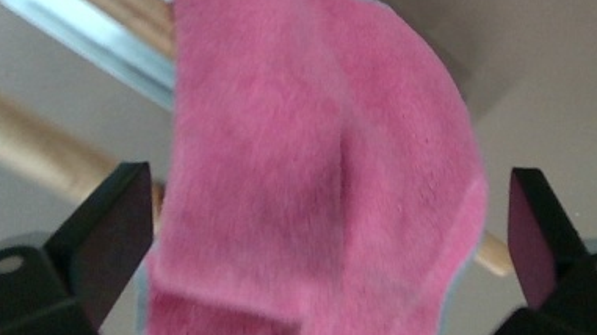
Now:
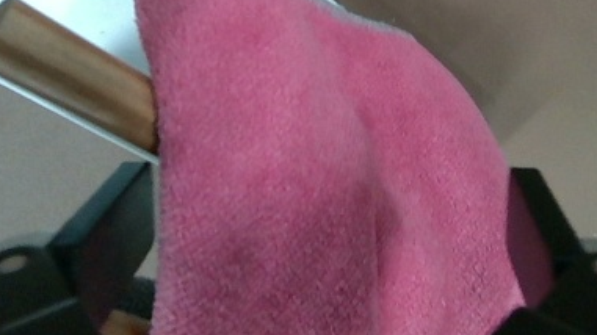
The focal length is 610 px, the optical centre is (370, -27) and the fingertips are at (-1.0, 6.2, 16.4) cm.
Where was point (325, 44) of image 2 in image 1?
[311, 3]
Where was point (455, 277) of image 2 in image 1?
[412, 190]
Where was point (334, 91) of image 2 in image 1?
[316, 38]
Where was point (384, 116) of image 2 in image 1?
[360, 65]
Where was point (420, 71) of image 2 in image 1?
[395, 34]
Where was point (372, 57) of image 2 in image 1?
[352, 19]
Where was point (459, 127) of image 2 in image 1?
[425, 79]
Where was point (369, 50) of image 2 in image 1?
[350, 14]
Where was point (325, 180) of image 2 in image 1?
[299, 90]
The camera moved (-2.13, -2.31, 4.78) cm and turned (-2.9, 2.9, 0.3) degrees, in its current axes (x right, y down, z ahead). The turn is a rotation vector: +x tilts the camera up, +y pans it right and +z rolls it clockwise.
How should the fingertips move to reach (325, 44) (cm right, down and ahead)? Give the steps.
In image 1: (311, 3)
Lens distortion: small
Without the rotation = (311, 3) rotated by (2.9, -2.9, -0.3) degrees = (280, -27)
Disparity in y = -27 - 44 = -71 px
Pixels from centre = -27 - (-27) = 0 px
Depth = (focal length · move down - pixels from centre · move ahead) / disparity = (610 · (-2.31) - 0 · 4.78) / (-71) = (-1409.1 - 0) / (-71) = -1409.1 / (-71) = 19.8 cm
Right of the camera = (x - centre x) · depth / focal length = (325 - 370) · 19.8 / 610 = -1.5 cm
Down from the camera = (y - centre y) · depth / focal length = (44 - (-27)) · 19.8 / 610 = 2.3 cm
From the fingertips = (right, down, depth) - fingertips = (-1.5, 2.3, 19.8) - (-1.0, 6.2, 16.4) = (-0.5, -3.9, 3.4) cm
Between the fingers? no
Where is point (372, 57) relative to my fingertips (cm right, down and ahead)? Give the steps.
In image 1: (352, 19)
Lens distortion: small
Without the rotation = (352, 19) rotated by (2.9, -2.9, -0.3) degrees = (321, -12)
Disparity in y = -12 - 57 = -69 px
Pixels from centre = -12 - (-27) = 15 px
Depth = (focal length · move down - pixels from centre · move ahead) / disparity = (610 · (-2.31) - 15 · 4.78) / (-69) = (-1409.1 - 71.7) / (-69) = -1480.8 / (-69) = 21.5 cm
Right of the camera = (x - centre x) · depth / focal length = (372 - 370) · 21.5 / 610 = 0.1 cm
Down from the camera = (y - centre y) · depth / focal length = (57 - (-27)) · 21.5 / 610 = 3.0 cm
From the fingertips = (right, down, depth) - fingertips = (0.1, 3.0, 21.5) - (-1.0, 6.2, 16.4) = (1.1, -3.2, 5.1) cm
Between the fingers? no
